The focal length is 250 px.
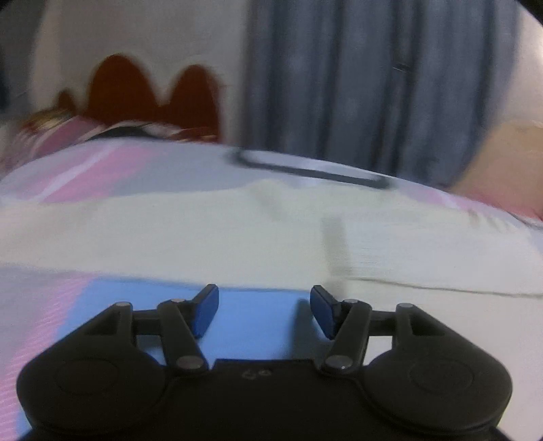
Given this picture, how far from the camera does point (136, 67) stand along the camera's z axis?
103.3cm

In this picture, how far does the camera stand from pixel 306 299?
16.5 cm

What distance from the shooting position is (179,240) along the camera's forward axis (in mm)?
200

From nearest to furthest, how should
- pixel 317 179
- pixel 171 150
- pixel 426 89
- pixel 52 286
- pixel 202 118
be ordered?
pixel 52 286 < pixel 317 179 < pixel 171 150 < pixel 426 89 < pixel 202 118

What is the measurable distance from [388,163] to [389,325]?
119.6cm

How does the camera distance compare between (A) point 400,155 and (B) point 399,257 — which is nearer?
(B) point 399,257

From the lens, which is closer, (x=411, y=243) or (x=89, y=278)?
(x=89, y=278)

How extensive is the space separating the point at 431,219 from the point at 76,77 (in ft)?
6.29

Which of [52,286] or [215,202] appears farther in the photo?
[215,202]

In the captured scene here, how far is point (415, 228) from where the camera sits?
0.799 ft

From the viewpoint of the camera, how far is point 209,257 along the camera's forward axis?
189 millimetres

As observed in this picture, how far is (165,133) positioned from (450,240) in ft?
3.67

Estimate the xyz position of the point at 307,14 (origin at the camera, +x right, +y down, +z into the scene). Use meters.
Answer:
(0.175, -0.909, 0.764)

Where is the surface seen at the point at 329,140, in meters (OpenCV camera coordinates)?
(0.291, -0.408, 1.087)

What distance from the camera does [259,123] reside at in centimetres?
110.2

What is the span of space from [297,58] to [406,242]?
99.3cm

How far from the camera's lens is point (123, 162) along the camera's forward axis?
0.31 m

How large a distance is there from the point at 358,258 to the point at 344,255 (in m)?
0.01

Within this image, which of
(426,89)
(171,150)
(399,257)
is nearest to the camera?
(399,257)

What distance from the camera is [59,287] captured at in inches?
5.64

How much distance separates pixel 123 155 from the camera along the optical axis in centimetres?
32.6

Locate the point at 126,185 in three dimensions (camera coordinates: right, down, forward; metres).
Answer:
(-0.163, -0.053, 0.262)

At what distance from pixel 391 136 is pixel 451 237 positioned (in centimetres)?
97.9
